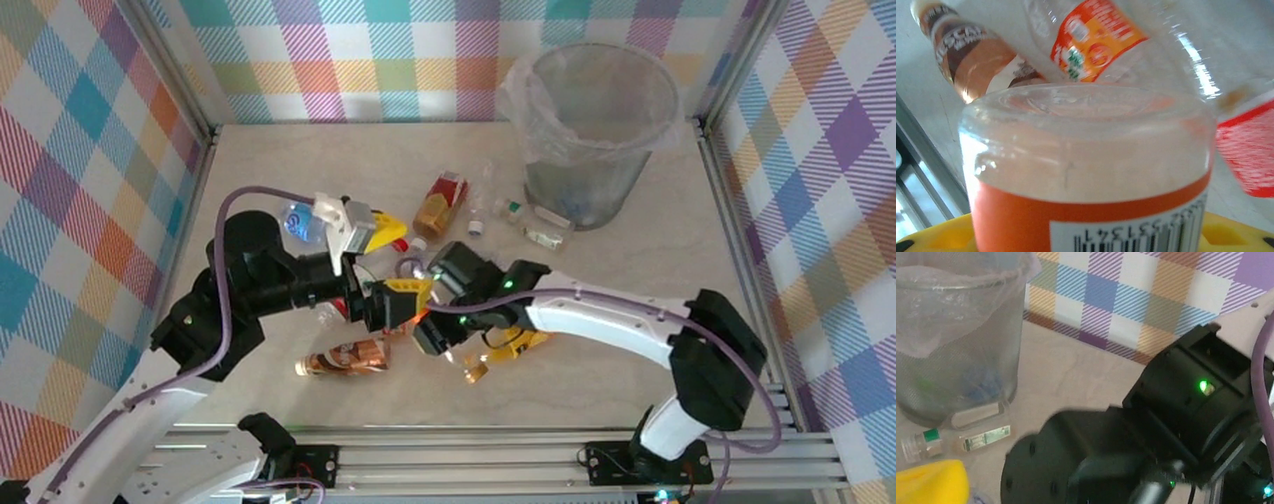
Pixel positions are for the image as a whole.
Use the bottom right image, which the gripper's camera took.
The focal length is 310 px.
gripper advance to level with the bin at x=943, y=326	30.4 centimetres
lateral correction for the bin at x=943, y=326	22.6 centimetres left
